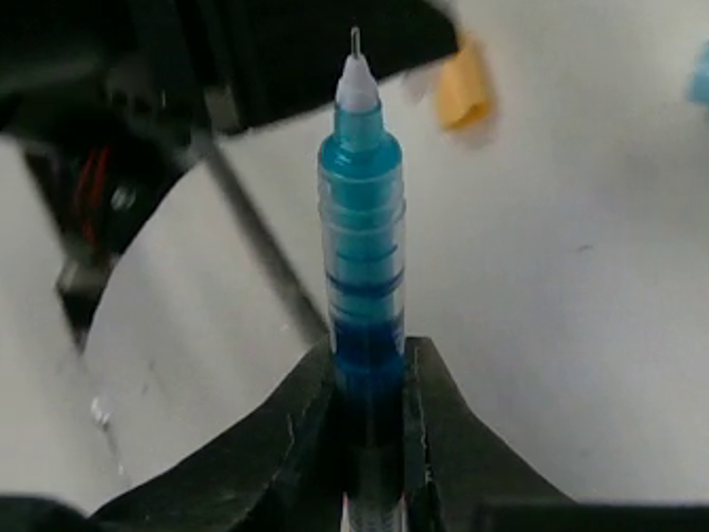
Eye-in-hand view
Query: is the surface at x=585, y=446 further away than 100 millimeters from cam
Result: yes
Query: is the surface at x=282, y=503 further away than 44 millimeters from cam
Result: yes
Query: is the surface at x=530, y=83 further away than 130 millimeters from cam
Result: yes
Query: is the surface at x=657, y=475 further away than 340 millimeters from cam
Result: no
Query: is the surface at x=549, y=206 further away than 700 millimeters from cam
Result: no
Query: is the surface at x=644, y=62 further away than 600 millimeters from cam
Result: no
